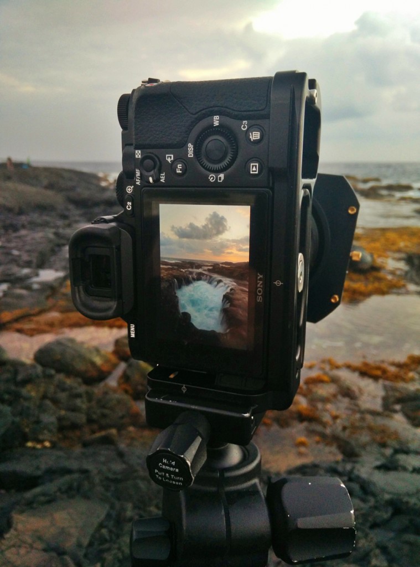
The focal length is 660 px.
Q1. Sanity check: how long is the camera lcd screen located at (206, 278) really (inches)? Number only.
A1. 3.1

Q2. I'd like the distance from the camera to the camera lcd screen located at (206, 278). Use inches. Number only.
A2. 11.3

